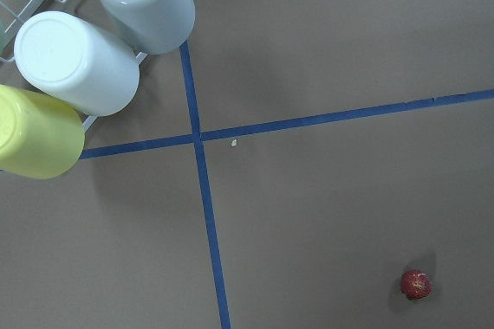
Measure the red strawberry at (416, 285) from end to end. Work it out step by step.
Physical size: about 2.9 cm
Edges: (416, 270), (416, 299)
Size in the image = 299 - 270 = 29 px
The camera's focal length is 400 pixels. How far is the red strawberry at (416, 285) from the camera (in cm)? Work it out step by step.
Distance from the camera = focal length * physical size / size in the image = 400 * 2.9 / 29 = 40.0 cm
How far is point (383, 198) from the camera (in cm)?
44.3
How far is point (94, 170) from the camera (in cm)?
43.6
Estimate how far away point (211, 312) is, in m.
0.44
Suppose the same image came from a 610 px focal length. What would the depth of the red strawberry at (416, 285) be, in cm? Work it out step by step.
Distance from the camera = focal length * physical size / size in the image = 610 * 2.9 / 29 = 61.0 cm
